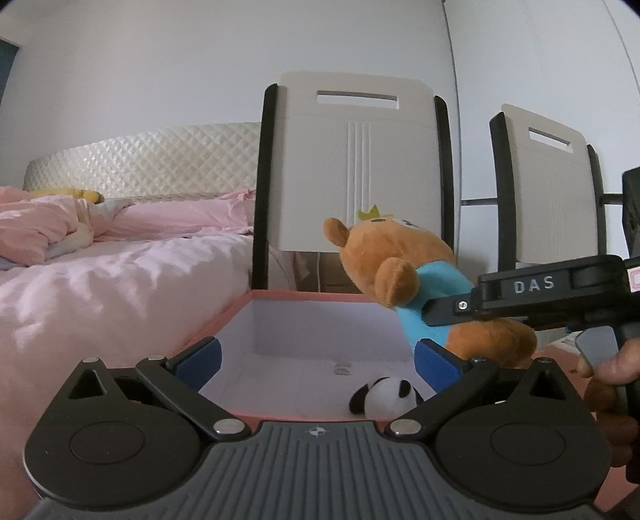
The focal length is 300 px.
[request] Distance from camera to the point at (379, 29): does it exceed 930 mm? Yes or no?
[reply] Yes
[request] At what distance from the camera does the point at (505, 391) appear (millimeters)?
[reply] 79 mm
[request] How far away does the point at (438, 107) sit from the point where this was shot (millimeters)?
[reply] 467 mm
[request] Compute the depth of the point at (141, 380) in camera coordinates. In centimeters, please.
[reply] 8.0 cm
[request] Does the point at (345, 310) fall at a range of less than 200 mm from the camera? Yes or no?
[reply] No
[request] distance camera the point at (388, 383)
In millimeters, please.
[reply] 280 mm
